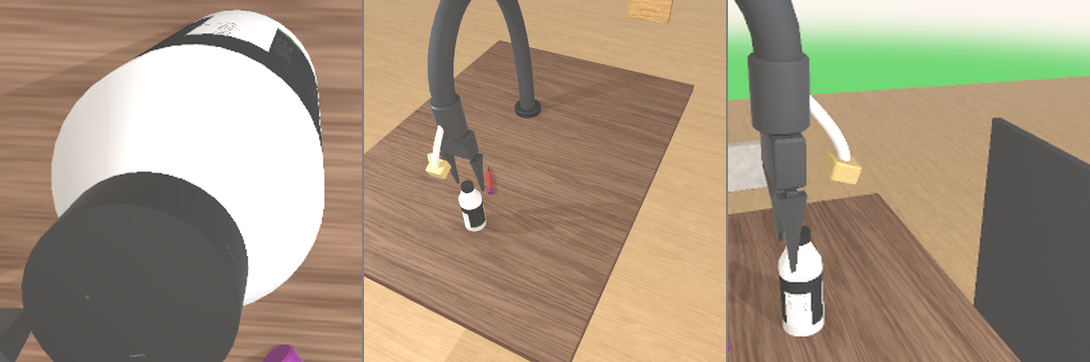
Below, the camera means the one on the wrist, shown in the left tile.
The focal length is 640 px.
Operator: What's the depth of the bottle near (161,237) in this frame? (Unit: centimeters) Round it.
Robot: About 8cm.
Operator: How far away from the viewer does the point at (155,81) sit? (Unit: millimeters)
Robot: The depth is 116mm.
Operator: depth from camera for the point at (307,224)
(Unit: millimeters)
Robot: 120mm or so.
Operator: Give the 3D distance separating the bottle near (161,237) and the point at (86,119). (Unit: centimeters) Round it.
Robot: Close to 4cm.
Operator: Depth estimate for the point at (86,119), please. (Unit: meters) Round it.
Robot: Roughly 0.12m.
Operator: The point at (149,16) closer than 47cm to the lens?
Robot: yep
